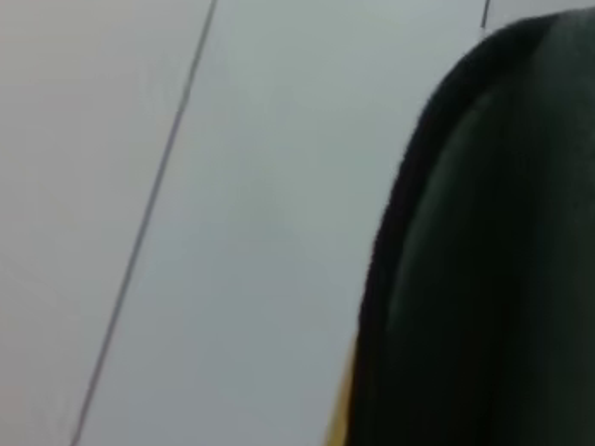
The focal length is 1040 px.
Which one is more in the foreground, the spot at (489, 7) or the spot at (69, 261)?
The spot at (69, 261) is closest.
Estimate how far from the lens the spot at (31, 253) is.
About 56.8 centimeters from the camera.
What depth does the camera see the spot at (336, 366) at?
80.7 centimeters from the camera.
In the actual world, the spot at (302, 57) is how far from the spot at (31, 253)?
About 30.0 centimeters.
